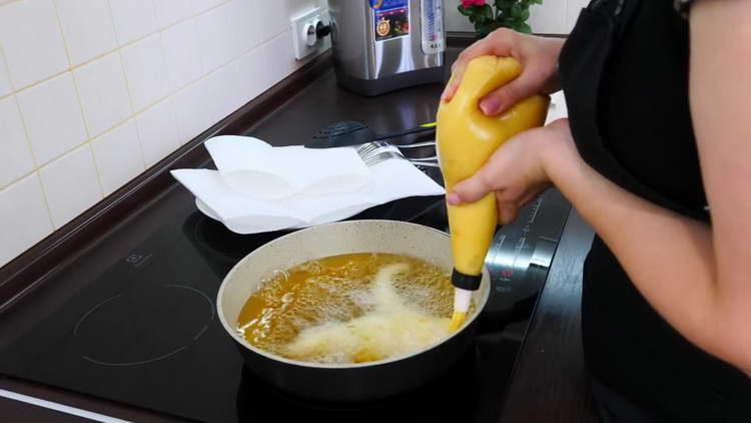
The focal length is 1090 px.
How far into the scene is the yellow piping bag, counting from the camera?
979 millimeters
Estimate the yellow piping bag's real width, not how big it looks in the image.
98 millimeters
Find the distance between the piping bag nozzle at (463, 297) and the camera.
1028 millimeters
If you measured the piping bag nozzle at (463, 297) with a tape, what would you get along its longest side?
53 millimeters
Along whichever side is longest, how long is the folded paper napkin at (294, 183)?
319 millimeters
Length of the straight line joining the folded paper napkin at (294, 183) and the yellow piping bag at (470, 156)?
412 millimeters
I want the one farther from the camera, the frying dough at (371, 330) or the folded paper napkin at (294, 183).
The folded paper napkin
